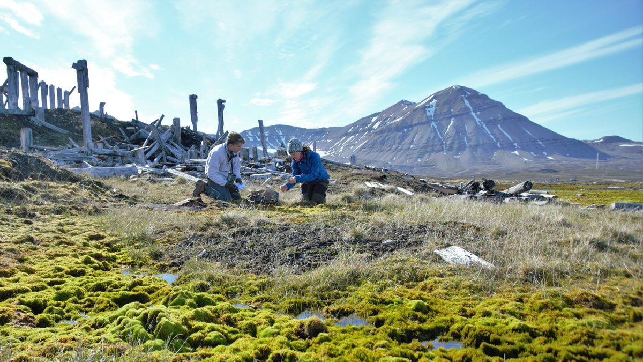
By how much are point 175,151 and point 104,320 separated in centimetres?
1769

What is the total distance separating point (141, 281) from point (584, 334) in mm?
3506

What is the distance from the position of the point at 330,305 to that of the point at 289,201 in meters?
5.83

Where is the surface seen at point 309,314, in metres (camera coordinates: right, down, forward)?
(-0.09, 1.07, 2.87)

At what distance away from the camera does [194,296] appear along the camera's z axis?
9.89 feet

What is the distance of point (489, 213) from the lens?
22.6 feet

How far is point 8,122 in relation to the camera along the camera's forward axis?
57.9 ft

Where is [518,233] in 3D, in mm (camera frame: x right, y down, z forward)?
(2588, 690, 4719)

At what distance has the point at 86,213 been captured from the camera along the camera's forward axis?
6.29m

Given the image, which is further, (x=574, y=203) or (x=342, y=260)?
(x=574, y=203)

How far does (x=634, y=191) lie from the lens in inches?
766

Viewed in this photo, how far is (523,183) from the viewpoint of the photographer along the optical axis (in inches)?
481

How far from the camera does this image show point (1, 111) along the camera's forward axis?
17766 millimetres

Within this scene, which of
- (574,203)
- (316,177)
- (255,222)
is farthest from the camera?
(574,203)

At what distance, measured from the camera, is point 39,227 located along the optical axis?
489 centimetres

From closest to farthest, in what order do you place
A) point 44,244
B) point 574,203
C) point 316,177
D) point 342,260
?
point 342,260 < point 44,244 < point 316,177 < point 574,203

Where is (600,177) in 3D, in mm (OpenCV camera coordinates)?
(51520, -692, 66188)

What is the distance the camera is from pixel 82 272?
3684 millimetres

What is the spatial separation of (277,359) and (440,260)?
233 cm

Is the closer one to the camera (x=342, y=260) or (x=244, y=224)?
(x=342, y=260)

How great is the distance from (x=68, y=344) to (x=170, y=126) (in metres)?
23.4

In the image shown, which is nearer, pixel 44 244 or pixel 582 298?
pixel 582 298

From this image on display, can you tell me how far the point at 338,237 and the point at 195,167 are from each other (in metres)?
12.9
